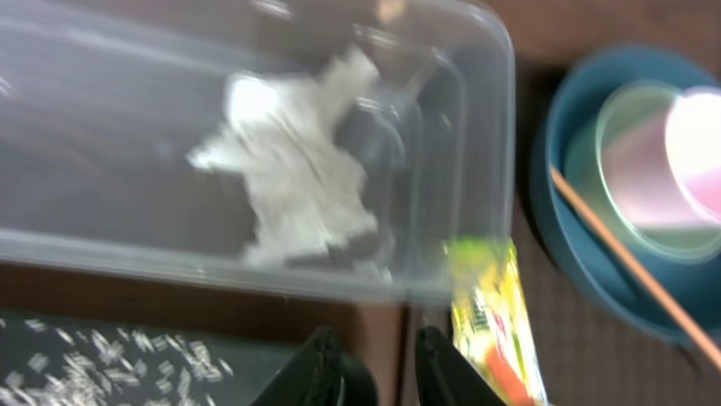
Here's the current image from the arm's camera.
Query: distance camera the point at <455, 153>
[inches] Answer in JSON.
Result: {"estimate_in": 7.9}
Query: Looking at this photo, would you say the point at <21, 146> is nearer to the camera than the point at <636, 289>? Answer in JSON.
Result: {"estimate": true}
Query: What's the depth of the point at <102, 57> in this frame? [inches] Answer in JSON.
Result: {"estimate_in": 9.1}
